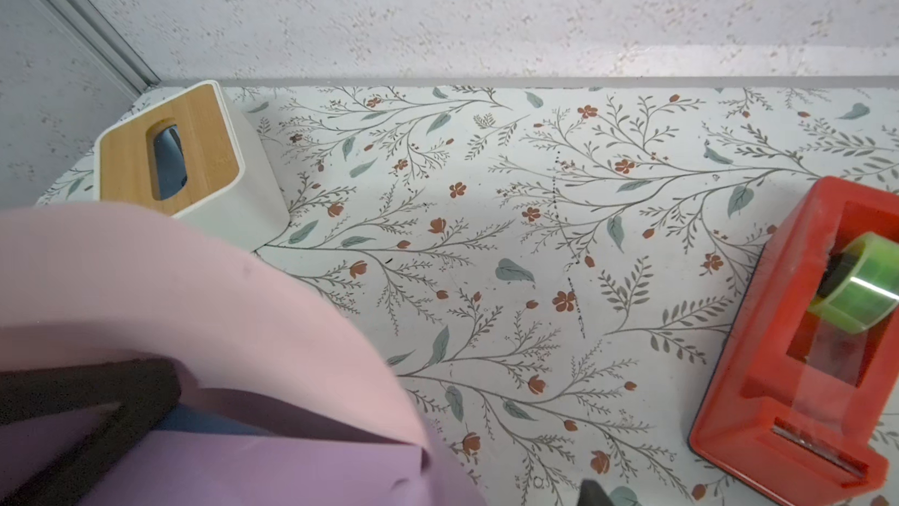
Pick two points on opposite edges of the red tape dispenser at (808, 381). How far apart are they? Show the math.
True size ≈ 16.2 cm
Opposite edges: (775, 500), (864, 186)
Apparent size = √((864 - 775)² + (500 - 186)²) = 326 px
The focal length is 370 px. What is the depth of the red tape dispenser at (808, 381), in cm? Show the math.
Depth = focal length × true size / apparent size = 370 × 16.2 / 326 = 18.4 cm
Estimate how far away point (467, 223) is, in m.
0.314
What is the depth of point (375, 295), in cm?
29.5
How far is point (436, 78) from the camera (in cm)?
41.8
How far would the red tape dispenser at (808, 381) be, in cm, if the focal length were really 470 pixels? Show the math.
Depth = focal length × true size / apparent size = 470 × 16.2 / 326 = 23.4 cm
